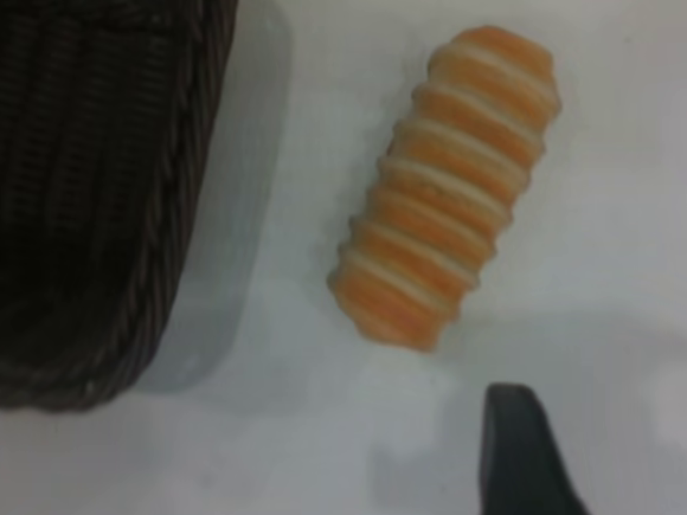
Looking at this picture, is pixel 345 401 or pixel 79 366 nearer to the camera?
pixel 79 366

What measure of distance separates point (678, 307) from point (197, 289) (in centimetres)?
21.8

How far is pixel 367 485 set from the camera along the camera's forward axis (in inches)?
12.60

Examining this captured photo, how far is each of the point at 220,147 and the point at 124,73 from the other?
0.057 meters

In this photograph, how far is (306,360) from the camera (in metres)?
0.331

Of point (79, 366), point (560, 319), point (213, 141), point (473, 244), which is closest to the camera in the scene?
point (79, 366)

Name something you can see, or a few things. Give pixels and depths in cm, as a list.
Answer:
- bread (449, 252): 29.3 cm

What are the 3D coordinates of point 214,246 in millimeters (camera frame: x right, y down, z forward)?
(-61, -5, 343)

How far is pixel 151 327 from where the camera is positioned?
0.251m

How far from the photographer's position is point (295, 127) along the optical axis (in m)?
0.348

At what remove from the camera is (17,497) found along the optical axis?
33.2cm

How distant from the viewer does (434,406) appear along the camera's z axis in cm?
32.3

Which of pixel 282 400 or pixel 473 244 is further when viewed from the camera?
pixel 282 400

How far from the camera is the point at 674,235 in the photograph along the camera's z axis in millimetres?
327

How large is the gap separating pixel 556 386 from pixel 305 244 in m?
0.130

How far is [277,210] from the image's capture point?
0.343 m

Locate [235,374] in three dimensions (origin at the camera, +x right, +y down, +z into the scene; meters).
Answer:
(-0.050, 0.054, 0.332)

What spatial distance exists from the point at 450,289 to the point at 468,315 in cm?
3.8
